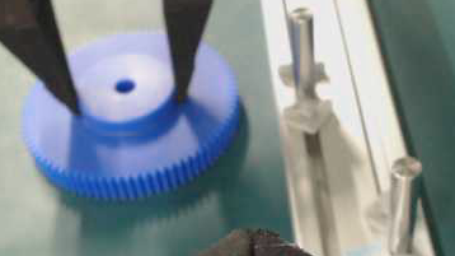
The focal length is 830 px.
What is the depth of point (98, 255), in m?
0.41
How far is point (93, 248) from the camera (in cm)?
41.0
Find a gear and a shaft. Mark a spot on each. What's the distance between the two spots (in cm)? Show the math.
Gear: at (139, 161), depth ~ 42.0 cm
Shaft: at (403, 199), depth ~ 32.6 cm
Offset across the image ~ 12.0 cm
Depth offset = 42.0 - 32.6 = 9.4 cm
Total distance = sqrt(offset across the image**2 + depth offset**2) = sqrt(12.0**2 + 9.4**2) = 15.2 cm
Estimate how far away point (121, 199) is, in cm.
42.8
